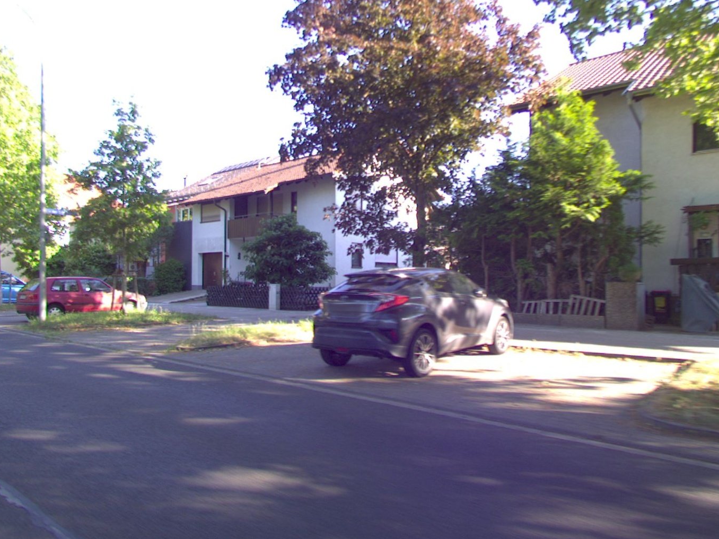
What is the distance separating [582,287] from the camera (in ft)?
46.7

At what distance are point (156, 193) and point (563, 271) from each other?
11842mm

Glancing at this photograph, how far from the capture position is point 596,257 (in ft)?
49.8

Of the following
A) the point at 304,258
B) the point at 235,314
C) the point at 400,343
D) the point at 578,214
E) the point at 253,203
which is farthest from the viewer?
the point at 253,203

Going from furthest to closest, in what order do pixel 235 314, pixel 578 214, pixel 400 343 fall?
pixel 235 314 → pixel 578 214 → pixel 400 343

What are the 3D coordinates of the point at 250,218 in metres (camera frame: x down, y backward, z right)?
(-2.81, -29.85, -6.18)

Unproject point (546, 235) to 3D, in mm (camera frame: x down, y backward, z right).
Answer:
(-822, -13277, 4678)

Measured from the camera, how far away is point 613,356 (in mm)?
8829

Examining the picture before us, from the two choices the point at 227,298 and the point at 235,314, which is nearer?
the point at 235,314

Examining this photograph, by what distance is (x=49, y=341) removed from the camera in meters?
12.4

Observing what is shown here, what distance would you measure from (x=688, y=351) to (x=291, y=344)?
23.7 ft

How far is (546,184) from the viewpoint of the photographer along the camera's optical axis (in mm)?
13359

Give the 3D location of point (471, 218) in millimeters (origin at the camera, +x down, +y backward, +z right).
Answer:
(-1394, -14960, 3151)

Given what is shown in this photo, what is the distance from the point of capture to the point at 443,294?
795 centimetres

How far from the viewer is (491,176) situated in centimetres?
1501

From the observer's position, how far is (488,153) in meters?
15.2

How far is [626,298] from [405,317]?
813cm

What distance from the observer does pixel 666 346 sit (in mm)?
9758

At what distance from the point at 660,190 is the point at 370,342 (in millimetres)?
12152

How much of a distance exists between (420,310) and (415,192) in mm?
10671

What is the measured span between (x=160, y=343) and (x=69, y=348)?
70.1 inches

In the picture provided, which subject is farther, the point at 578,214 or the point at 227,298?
the point at 227,298

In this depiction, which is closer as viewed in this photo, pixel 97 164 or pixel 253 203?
pixel 97 164
